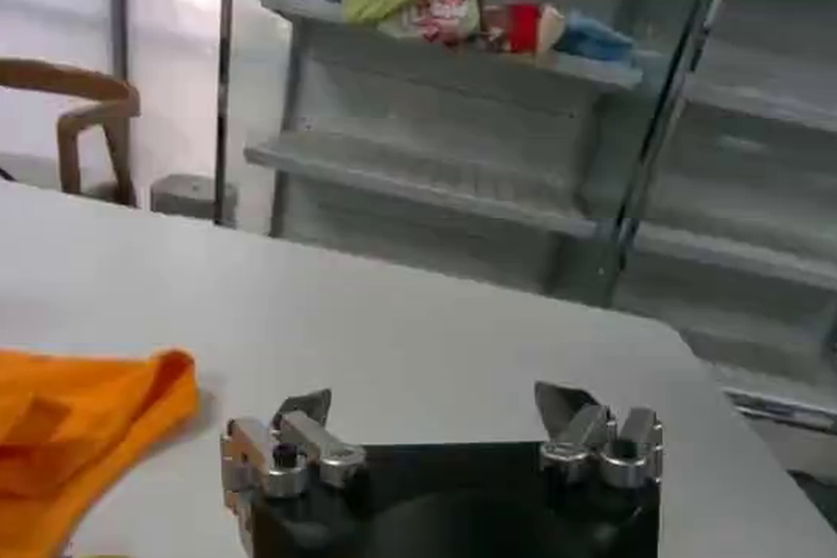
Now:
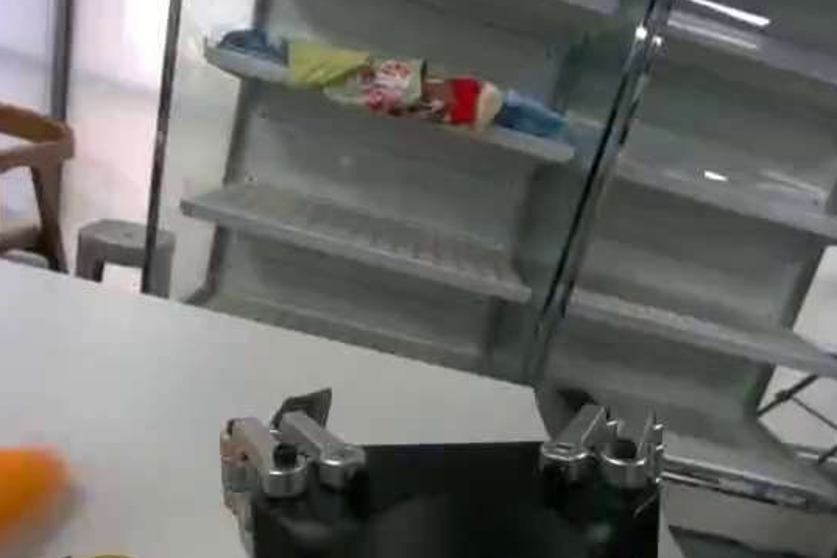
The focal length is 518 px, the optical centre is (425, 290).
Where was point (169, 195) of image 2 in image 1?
[232, 146]
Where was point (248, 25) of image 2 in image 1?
out of view
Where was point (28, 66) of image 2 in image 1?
[91, 27]
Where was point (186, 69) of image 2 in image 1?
[241, 18]
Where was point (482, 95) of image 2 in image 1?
[543, 19]
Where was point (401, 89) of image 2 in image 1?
[457, 19]
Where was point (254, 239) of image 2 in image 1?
[314, 184]
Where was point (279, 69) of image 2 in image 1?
[331, 6]
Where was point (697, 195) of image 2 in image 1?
[777, 116]
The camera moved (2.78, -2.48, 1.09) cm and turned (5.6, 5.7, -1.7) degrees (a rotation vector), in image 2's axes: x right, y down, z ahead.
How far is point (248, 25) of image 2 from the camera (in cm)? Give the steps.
Match in image 1: out of view, so can't triangulate
Depth ≈ 143.9 cm
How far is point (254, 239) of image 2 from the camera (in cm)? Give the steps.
Match in image 1: (314, 184)
Lens distortion: small
Without the rotation = (314, 184) rotated by (-5.6, -5.7, 1.7) degrees = (263, 230)
Shift in x = 263 - 254 = 9 px, too small to triangulate
Depth ≈ 163.6 cm
